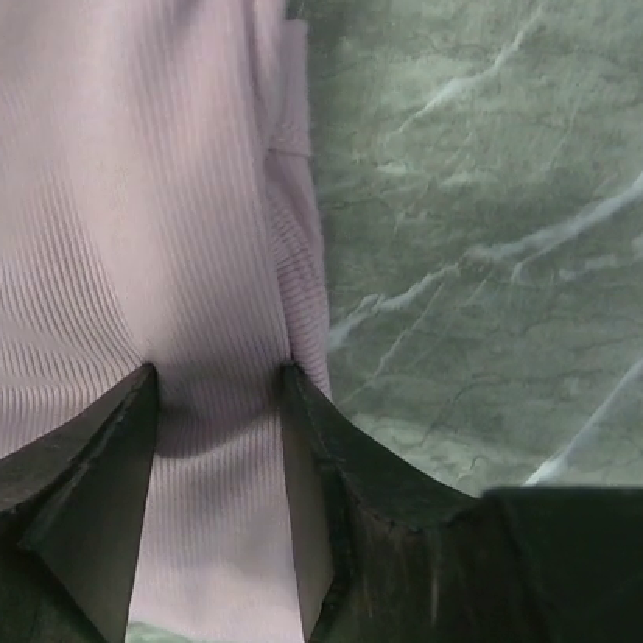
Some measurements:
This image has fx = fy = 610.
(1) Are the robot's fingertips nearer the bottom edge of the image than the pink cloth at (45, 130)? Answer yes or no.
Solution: yes
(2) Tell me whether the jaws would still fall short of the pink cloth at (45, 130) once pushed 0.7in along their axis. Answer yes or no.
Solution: yes
